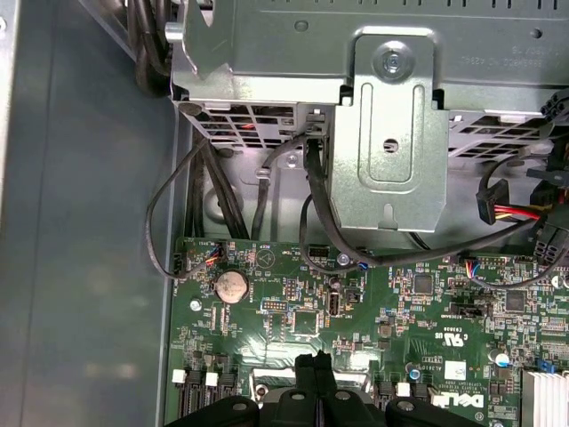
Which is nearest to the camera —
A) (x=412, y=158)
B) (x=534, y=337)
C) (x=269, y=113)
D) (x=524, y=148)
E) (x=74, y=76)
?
(x=74, y=76)

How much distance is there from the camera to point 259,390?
0.22m

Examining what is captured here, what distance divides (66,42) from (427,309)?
23.1 centimetres

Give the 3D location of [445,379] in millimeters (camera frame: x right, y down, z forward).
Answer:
(103, 102, 222)

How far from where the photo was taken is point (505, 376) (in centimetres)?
21.7

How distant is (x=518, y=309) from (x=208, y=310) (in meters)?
0.20

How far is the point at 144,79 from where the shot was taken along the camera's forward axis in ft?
0.55

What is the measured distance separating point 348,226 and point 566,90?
0.10 metres

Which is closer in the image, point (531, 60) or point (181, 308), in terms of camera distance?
point (531, 60)

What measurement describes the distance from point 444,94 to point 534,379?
0.18 metres

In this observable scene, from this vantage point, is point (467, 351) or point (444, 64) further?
point (467, 351)

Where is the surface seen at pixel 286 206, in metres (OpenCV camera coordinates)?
(0.002, -0.008, 0.246)

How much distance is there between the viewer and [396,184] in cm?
14.8

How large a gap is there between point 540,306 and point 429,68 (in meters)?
0.17

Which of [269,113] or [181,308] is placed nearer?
[269,113]

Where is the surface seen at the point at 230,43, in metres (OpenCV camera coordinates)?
(-0.022, -0.074, 0.149)

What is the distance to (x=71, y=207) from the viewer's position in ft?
0.43

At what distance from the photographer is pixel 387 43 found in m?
0.15

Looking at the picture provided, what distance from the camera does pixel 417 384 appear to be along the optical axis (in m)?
0.21

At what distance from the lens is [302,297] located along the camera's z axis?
228mm

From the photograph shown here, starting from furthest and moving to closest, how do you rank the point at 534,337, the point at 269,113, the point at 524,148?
the point at 534,337, the point at 524,148, the point at 269,113

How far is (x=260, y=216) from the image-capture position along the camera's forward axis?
246 millimetres

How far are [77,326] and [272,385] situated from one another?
132mm
